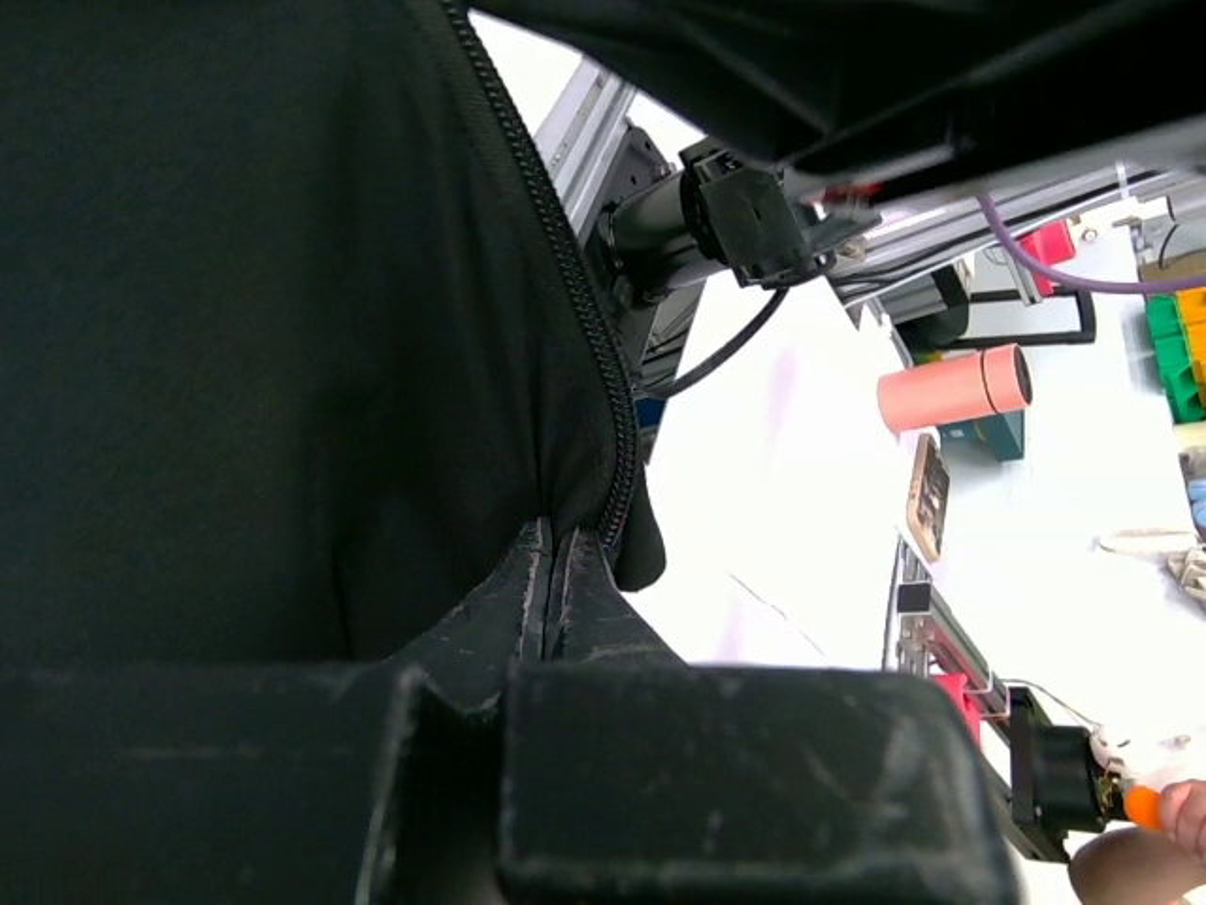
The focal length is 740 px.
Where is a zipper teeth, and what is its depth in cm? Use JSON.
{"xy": [600, 340], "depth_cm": 13.8}
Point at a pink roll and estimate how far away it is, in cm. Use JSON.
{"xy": [977, 385], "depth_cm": 72.1}
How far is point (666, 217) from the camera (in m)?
0.411
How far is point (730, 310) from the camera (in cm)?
56.7
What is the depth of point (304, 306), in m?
0.172
